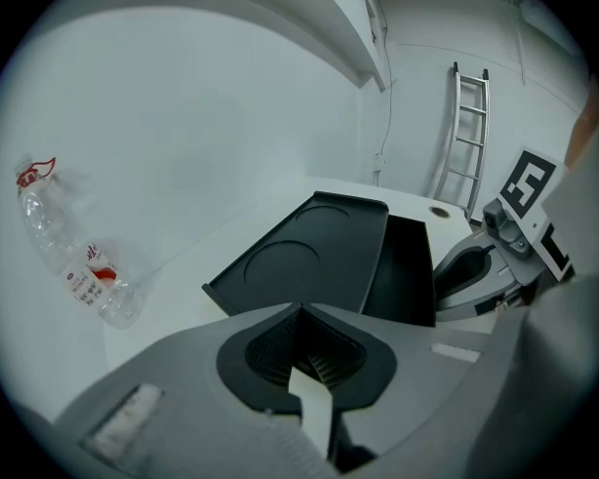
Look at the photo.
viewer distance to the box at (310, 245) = 18 cm
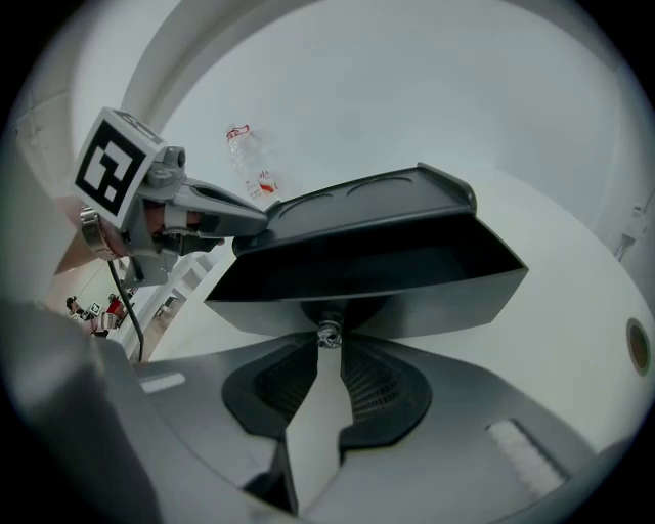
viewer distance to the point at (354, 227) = 12 cm
